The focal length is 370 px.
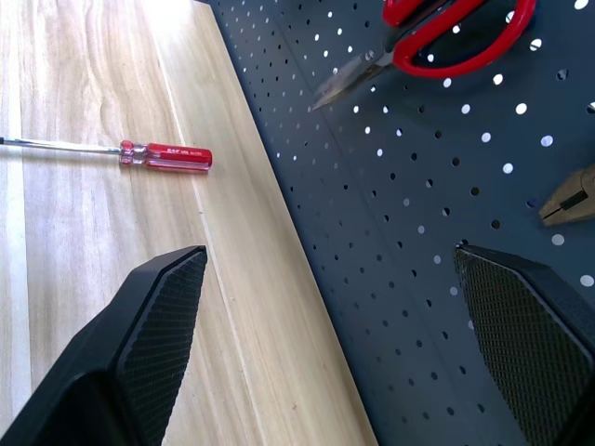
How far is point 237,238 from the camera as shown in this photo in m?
0.342

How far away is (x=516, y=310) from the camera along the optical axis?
7.5cm

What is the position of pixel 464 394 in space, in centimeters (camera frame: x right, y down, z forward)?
(11.3, 11.3, 23.8)

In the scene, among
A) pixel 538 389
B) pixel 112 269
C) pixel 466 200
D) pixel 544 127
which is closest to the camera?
pixel 538 389

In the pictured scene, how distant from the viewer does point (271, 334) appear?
31.1 cm

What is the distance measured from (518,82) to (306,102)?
7.68 inches

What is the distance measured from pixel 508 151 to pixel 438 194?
0.050 meters

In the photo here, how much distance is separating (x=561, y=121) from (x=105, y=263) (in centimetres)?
29.6

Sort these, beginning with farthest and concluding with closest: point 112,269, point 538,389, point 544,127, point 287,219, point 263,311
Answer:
point 287,219
point 263,311
point 112,269
point 544,127
point 538,389

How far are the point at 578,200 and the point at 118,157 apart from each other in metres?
0.323

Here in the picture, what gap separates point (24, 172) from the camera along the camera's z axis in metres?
0.267

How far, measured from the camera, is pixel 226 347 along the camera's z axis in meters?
0.287

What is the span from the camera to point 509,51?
7.72 inches

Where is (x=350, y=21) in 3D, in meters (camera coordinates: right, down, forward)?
(0.046, -0.162, 0.293)

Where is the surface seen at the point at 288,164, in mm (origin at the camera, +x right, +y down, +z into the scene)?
(-5, -60, 384)

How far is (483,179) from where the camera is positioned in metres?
0.214

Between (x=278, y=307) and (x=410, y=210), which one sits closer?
(x=410, y=210)

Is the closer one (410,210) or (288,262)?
(410,210)

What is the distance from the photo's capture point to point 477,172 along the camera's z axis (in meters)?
0.217

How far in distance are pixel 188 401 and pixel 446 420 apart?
0.180 metres

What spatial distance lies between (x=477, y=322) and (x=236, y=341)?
0.761 ft

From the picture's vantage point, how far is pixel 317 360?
319 millimetres

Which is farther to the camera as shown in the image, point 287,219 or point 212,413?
point 287,219
